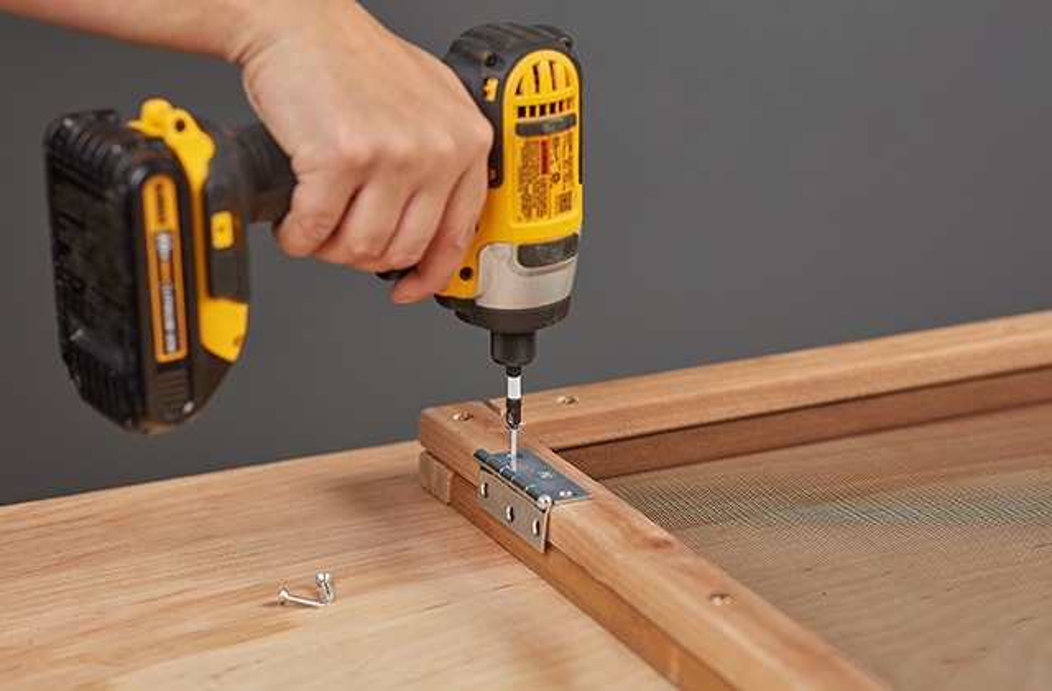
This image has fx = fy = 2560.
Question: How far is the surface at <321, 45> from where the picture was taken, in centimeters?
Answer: About 104.9 cm

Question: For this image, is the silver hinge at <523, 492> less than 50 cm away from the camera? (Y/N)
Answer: N

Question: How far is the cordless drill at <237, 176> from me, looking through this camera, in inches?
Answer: About 40.0 in

